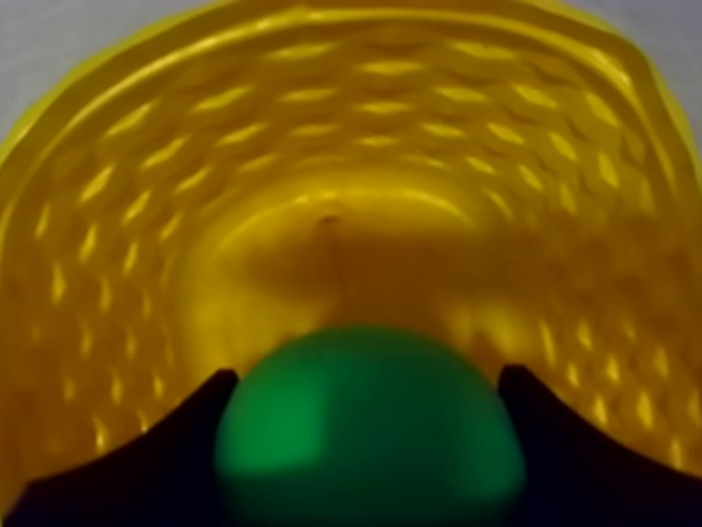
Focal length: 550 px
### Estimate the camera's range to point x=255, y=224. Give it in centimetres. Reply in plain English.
Point x=255, y=224 sits 21.2 cm from the camera.

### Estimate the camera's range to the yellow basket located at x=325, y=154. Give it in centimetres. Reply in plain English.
The yellow basket located at x=325, y=154 sits 19.9 cm from the camera.

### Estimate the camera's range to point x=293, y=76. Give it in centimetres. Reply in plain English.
Point x=293, y=76 sits 15.2 cm from the camera.

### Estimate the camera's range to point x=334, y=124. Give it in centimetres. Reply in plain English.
Point x=334, y=124 sits 18.1 cm from the camera.

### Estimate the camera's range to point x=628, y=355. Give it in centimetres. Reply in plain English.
Point x=628, y=355 sits 14.9 cm from the camera.

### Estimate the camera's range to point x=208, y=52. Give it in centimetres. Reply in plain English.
Point x=208, y=52 sits 13.1 cm from the camera.

